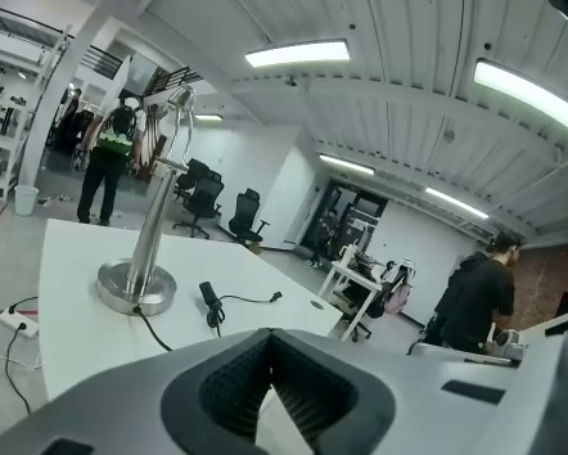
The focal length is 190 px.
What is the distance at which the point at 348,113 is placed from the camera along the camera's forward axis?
9.102 ft

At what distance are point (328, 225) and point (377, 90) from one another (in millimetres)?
3401

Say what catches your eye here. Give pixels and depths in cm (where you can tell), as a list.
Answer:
- desk lamp (148, 248): 28.3 cm
- white power strip (13, 318)
- small black block (211, 294): 37.7 cm

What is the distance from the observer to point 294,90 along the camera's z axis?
2438mm

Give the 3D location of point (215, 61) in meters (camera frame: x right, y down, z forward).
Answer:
(-1.069, -2.767, 2.532)

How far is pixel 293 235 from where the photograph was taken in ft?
16.282

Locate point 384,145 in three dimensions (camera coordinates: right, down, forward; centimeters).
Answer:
(179.7, -144.9, 315.6)

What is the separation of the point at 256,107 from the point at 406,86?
2.875 m

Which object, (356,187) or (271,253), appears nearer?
(271,253)

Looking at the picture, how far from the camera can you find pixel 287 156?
12.228 feet

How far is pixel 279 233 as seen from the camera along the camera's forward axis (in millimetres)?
4463

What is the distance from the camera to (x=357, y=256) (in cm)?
224.3

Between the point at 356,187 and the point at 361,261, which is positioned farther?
the point at 356,187

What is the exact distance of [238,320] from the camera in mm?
397

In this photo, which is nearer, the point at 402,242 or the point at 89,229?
the point at 89,229

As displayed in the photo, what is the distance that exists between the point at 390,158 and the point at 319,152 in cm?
149.9

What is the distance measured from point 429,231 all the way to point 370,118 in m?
3.256

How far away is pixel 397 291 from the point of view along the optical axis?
209.8 cm
